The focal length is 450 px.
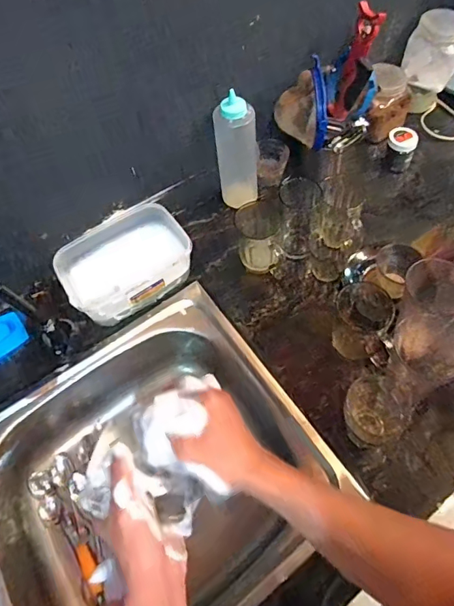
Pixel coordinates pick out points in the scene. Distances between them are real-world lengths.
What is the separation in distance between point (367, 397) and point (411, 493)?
0.408ft

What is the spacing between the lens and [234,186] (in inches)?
32.29

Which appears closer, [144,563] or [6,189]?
[144,563]

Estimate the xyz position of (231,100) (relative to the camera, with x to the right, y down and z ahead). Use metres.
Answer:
(0.007, -0.315, 0.658)

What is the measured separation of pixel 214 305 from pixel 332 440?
0.867 ft

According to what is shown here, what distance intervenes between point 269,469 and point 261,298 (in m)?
0.345

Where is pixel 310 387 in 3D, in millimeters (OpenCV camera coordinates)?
(122, 116, 675)

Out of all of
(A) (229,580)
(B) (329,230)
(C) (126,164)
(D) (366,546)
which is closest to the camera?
(D) (366,546)

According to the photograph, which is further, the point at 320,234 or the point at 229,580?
the point at 320,234

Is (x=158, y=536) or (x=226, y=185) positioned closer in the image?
(x=158, y=536)

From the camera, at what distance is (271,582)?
0.592m

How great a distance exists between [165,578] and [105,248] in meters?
0.483

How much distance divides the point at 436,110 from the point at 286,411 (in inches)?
29.38

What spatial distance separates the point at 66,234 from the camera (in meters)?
0.723

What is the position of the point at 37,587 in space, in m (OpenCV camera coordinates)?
(-0.249, 0.365, 0.673)

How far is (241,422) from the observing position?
0.475 meters

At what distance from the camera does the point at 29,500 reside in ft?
2.389

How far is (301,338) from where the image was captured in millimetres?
711

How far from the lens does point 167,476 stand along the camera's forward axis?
18.62 inches

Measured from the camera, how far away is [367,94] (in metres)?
0.721

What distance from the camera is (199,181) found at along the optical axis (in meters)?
0.833

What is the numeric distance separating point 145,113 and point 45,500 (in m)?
0.595

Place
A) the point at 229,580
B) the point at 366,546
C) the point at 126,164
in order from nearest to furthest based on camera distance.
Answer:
the point at 366,546
the point at 229,580
the point at 126,164
